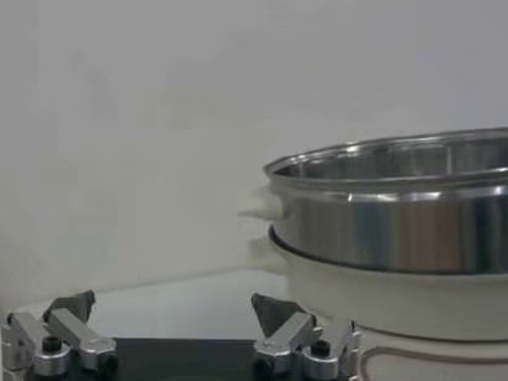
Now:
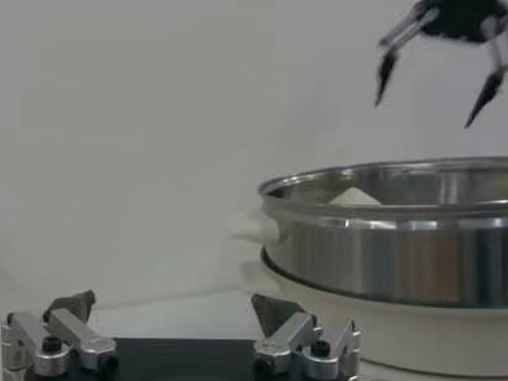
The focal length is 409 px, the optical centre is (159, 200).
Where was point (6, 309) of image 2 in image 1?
[32, 290]
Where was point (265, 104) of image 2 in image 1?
[276, 83]
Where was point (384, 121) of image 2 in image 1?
[399, 94]
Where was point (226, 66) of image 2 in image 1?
[235, 46]
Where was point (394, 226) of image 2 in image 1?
[395, 198]
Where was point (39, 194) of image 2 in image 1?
[57, 179]
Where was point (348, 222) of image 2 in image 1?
[351, 196]
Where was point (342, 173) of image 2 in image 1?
[349, 149]
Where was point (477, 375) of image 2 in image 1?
[478, 339]
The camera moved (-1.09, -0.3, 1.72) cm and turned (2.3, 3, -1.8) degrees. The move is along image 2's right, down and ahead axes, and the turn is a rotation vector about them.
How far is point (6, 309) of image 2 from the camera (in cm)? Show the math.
In image 1: (32, 290)
Lens distortion: small
Without the rotation = (32, 290) rotated by (-2.3, -3, 1.8) degrees = (4, 305)
Parallax in y = 305 − 309 = -4 px, too small to triangulate
Depth ≈ 71.4 cm
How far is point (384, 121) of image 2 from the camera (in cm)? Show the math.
In image 1: (399, 94)
Lens distortion: small
Without the rotation = (399, 94) rotated by (-2.3, -3, 1.8) degrees = (372, 121)
Parallax in x = 372 − 384 = -12 px
Pixels from centre = 372 − 159 = 213 px
Depth = (focal length × move right − pixels from centre × move ahead) / parallax = (409 × (-1.09) − 213 × 1.72) / (-12) = (-445.81 − 366.36) / (-12) = -812.17 / (-12) = 67.7 cm
